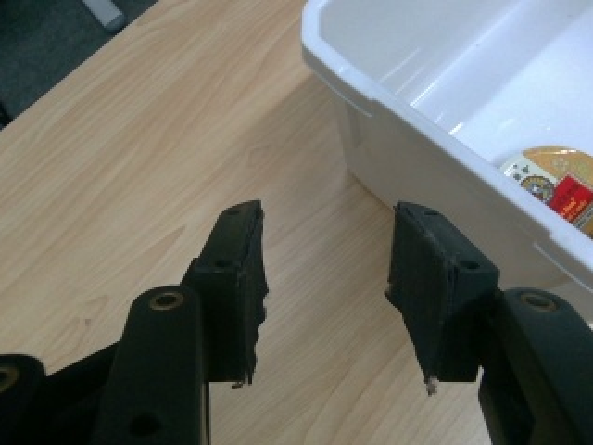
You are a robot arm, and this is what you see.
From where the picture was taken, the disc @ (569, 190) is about 219 millimetres away.
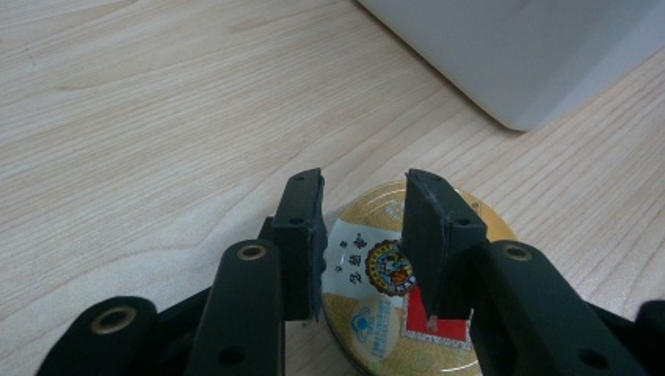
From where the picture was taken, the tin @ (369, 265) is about 109 millimetres away.
